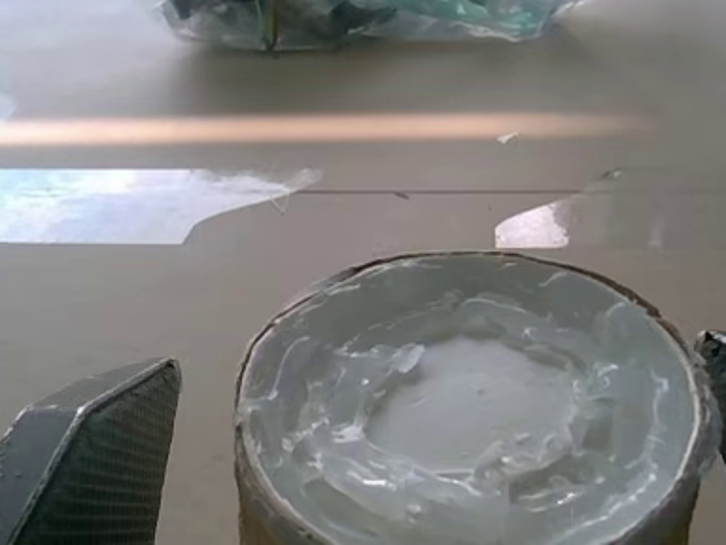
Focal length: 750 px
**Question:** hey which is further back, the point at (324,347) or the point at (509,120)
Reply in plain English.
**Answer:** Between the point at (324,347) and the point at (509,120), the more distant from the lens is the point at (509,120).

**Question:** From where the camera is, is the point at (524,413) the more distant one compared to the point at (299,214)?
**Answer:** No

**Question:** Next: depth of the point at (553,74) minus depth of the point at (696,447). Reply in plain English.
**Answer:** Seen from the camera, the point at (553,74) lies further off than the point at (696,447) by about 35.2 cm.

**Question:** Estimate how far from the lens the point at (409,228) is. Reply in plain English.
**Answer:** From where the picture was taken, the point at (409,228) is about 27.7 cm away.

